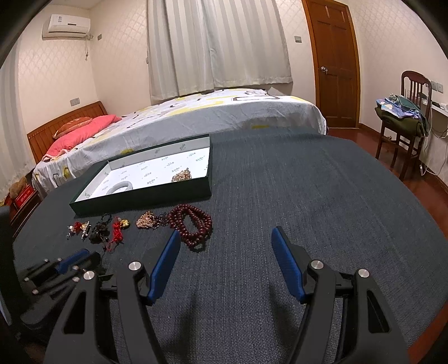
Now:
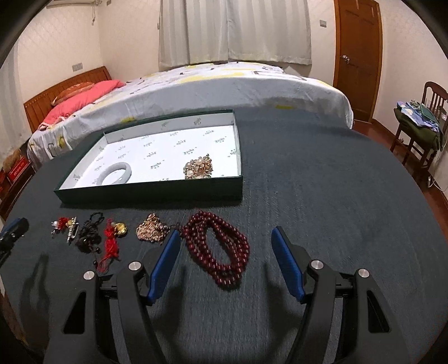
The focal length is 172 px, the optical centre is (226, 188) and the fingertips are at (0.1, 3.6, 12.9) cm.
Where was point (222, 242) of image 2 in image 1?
[194, 222]
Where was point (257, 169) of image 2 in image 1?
[225, 175]
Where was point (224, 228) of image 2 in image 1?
[196, 213]
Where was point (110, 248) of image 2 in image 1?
[116, 234]
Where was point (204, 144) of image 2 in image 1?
[187, 163]
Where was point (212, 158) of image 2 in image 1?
[190, 170]
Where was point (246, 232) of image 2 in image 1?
[211, 214]
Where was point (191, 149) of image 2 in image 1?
[178, 168]
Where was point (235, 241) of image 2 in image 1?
[203, 220]
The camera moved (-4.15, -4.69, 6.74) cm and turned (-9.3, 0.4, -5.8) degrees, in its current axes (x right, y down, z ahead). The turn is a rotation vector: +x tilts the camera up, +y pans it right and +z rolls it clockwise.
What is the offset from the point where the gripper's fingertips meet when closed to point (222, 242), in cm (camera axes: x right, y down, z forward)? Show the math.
In image 1: (194, 222)
Lens distortion: small
Corrected for the turn = (194, 222) rotated by (9.3, -0.4, 5.8) degrees = (191, 190)
Shift in y = 190 - 242 = -52 px
Pixels from centre = 190 - 188 = 2 px
Depth = (focal length * move down - pixels from centre * move ahead) / shift = (172 * (-4.69) - 2 * 6.74) / (-52) = (-806.68 - 13.48) / (-52) = -820.16 / (-52) = 15.8 cm
Right of the camera = (x - centre x) * depth / focal length = (222 - 226) * 15.8 / 172 = -0.4 cm
Down from the camera = (y - centre y) * depth / focal length = (242 - 188) * 15.8 / 172 = 5.0 cm
From the fingertips = (right, down, depth) - fingertips = (-0.4, 5.0, 15.8) - (0.1, 3.6, 12.9) = (-0.5, 1.4, 2.9) cm
Between the fingers? no
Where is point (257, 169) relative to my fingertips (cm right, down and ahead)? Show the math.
In image 1: (225, 175)
Lens distortion: small
Corrected for the turn = (225, 175) rotated by (9.3, -0.4, 5.8) degrees = (227, 146)
Shift in x = 227 - 257 = -30 px
Pixels from centre = 227 - 226 = 1 px
Depth = (focal length * move right - pixels from centre * move ahead) / shift = (172 * (-4.15) - 1 * 6.74) / (-30) = (-713.8 - 6.74) / (-30) = -720.54 / (-30) = 24.0 cm
Right of the camera = (x - centre x) * depth / focal length = (257 - 226) * 24.0 / 172 = 4.3 cm
Down from the camera = (y - centre y) * depth / focal length = (169 - 188) * 24.0 / 172 = -2.7 cm
From the fingertips = (right, down, depth) - fingertips = (4.3, -2.7, 24.0) - (0.1, 3.6, 12.9) = (4.2, -6.3, 11.1) cm
Between the fingers? no
